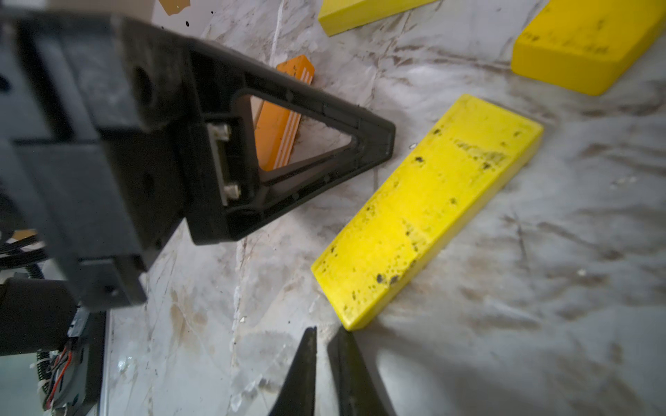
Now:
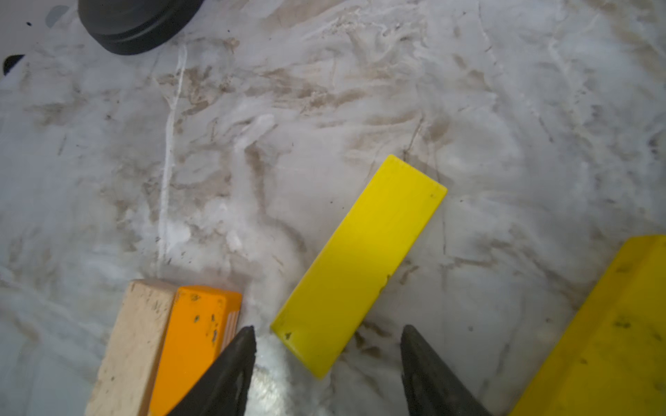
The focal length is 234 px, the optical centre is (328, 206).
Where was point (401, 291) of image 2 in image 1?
[435, 15]
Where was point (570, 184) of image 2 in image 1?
out of view
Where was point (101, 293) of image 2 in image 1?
hidden
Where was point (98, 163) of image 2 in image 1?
[240, 49]
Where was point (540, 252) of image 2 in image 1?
out of view
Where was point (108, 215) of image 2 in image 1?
hidden
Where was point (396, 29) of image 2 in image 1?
out of view
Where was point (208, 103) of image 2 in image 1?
out of view
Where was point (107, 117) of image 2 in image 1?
[246, 24]
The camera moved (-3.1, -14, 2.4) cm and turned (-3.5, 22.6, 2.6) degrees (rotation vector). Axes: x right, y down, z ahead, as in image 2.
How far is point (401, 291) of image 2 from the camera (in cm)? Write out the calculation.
Match in image 1: (435, 15)
Lens distortion: small, but non-square pixels can throw off triangulation
Depth: about 10.6 cm
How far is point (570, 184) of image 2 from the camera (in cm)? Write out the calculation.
Match in image 1: out of view, so can't triangulate
Depth: about 10.1 cm
